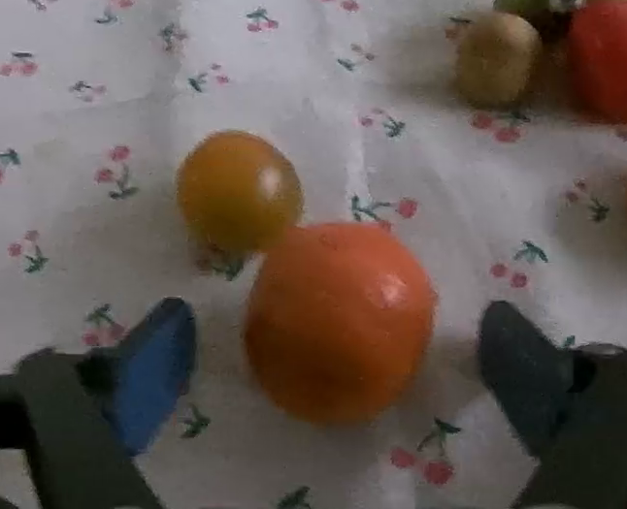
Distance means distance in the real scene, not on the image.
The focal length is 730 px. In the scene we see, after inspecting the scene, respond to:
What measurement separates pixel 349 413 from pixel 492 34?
4.78 inches

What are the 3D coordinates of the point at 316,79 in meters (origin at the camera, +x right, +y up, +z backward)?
(0.001, 0.053, -0.217)

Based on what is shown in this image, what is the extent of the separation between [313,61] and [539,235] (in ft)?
0.295

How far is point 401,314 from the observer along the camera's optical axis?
133 millimetres

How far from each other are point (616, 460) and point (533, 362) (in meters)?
0.038

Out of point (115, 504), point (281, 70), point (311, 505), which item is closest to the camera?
point (115, 504)

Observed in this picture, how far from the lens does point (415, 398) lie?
6.43 inches

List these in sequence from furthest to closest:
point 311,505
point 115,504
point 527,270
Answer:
point 527,270 > point 311,505 > point 115,504

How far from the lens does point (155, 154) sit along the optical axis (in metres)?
0.204

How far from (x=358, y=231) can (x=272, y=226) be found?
0.122 ft

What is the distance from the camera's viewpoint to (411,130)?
20.5 centimetres

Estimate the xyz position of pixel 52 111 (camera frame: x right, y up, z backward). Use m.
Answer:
(-0.083, 0.044, -0.216)

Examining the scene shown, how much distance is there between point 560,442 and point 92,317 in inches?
5.17

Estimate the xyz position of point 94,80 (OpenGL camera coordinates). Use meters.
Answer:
(-0.072, 0.055, -0.223)

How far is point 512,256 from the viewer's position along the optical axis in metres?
0.181

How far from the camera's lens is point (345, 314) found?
0.432ft

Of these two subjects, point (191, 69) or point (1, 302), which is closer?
point (1, 302)

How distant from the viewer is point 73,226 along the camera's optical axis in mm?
193

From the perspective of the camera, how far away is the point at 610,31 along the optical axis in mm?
188

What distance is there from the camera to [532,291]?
0.176 metres

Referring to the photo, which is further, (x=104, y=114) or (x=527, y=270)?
(x=104, y=114)

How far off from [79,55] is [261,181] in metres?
0.103
